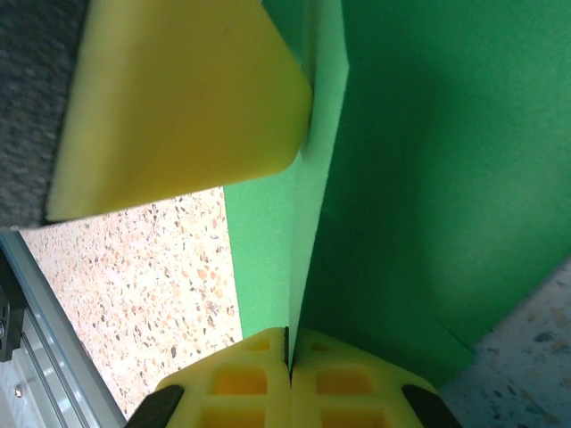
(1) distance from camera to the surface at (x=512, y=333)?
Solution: 6.8 cm
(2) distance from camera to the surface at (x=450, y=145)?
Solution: 7.0 cm
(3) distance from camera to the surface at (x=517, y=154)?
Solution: 6.4 cm
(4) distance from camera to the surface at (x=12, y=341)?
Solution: 27.5 cm
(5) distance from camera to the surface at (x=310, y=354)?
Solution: 7.5 cm
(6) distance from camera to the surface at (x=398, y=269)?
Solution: 8.0 cm
